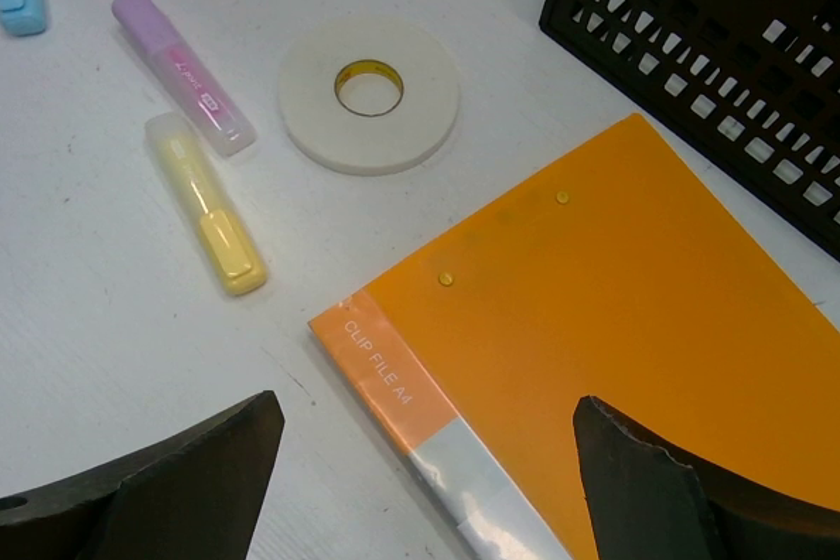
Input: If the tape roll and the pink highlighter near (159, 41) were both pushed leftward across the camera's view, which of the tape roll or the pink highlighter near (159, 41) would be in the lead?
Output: The pink highlighter
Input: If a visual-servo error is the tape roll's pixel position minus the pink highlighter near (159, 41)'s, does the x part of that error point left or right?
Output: Right
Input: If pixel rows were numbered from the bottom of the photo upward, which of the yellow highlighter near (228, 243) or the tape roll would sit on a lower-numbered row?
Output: The yellow highlighter
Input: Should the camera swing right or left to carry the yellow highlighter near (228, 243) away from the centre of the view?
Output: Right
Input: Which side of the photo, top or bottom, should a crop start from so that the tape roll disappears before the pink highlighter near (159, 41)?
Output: Bottom
